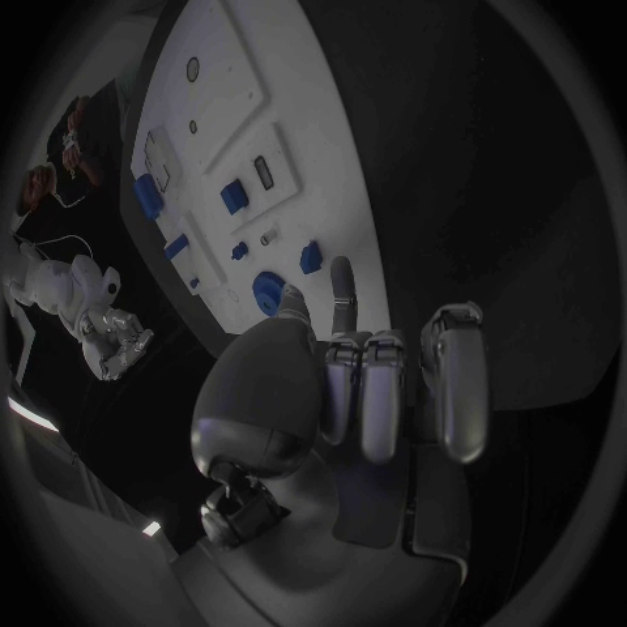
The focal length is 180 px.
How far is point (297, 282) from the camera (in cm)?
20.8
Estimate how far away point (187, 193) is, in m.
0.185
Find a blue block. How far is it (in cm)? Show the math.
Pixel: (234, 195)
Opposite edges: (229, 185), (240, 208)
Size in the image = sqrt((240 - 229)^2 + (208 - 185)^2) = 25 px
Physical size: about 2.1 cm
Depth = focal length * physical size / size in the image = 180 * 2.1 / 25 = 15.1 cm
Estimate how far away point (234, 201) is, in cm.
14.0
